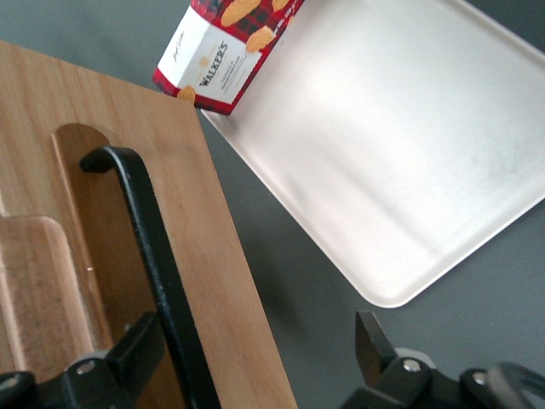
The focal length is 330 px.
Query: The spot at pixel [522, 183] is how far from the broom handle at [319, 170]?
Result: not in frame
